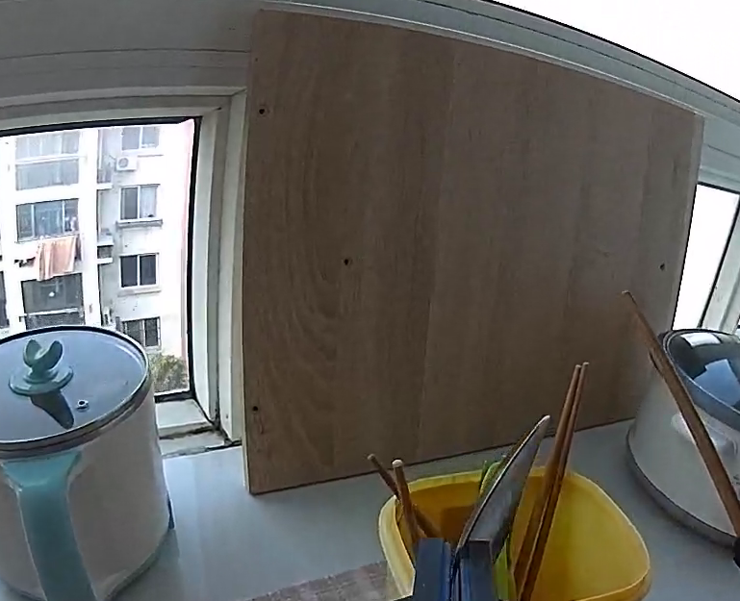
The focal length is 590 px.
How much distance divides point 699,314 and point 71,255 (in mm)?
1027

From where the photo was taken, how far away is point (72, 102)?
0.420 meters

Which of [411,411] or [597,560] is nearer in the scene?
[597,560]

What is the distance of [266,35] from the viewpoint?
42.4 centimetres

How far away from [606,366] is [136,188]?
55.4 centimetres

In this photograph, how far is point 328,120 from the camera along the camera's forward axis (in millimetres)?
462

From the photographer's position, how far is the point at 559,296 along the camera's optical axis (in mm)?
609

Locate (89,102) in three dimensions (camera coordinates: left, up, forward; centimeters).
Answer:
(22.9, 16.8, 42.6)

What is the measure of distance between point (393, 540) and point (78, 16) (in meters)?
0.426

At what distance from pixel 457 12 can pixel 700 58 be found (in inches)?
18.20

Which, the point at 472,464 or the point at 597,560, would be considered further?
the point at 472,464

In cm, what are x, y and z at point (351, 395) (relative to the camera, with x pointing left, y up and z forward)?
(1.7, -8.5, 53.0)

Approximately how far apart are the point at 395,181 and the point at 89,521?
0.354 m

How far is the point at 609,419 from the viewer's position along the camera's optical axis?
2.288 ft

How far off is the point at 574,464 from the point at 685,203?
0.359 meters

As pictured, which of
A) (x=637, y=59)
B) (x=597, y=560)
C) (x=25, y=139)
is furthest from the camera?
(x=637, y=59)

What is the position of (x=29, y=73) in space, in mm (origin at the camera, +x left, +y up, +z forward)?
(260, 181, 374)

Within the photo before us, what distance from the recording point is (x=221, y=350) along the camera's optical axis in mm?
556

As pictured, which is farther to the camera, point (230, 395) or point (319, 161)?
point (230, 395)

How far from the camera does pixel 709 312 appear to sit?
3.240 ft

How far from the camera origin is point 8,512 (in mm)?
312

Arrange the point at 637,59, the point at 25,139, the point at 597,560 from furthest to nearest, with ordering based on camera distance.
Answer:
the point at 637,59
the point at 25,139
the point at 597,560

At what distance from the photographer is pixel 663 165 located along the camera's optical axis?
63.3 centimetres
